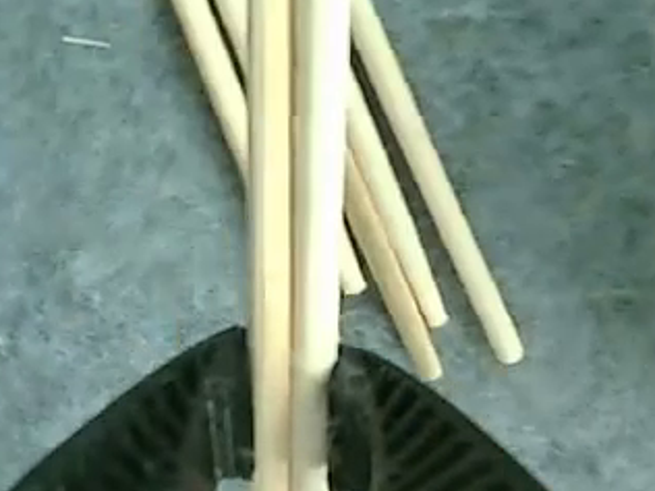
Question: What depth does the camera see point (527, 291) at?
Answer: Roughly 0.189 metres

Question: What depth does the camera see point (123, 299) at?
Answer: Roughly 0.184 metres

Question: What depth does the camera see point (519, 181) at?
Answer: Roughly 0.182 metres

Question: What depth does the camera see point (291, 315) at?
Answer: Roughly 0.125 metres

